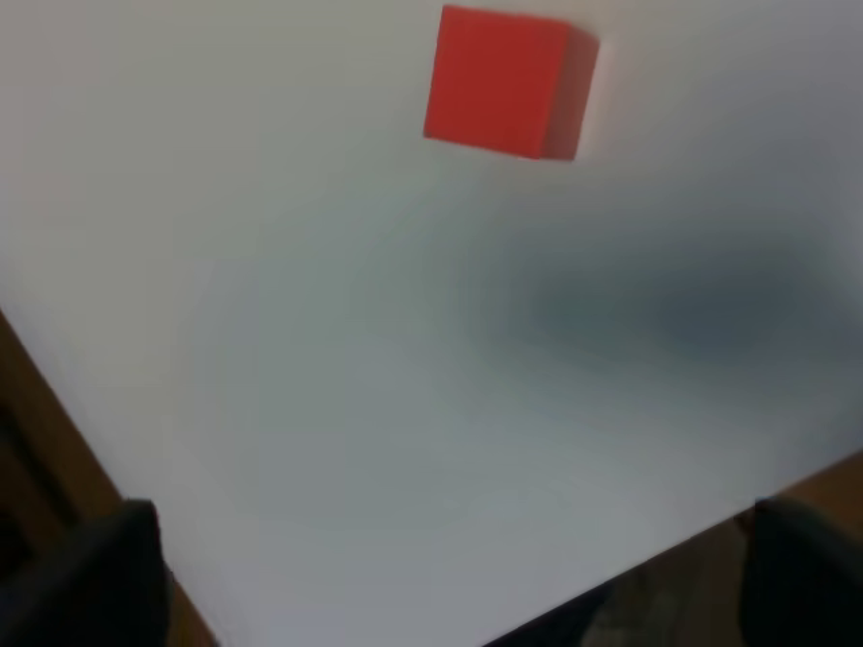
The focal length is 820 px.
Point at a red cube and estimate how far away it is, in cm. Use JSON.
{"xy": [506, 81], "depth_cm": 23.1}
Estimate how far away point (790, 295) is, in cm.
24.1
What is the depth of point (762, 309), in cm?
24.5
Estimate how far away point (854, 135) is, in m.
0.228
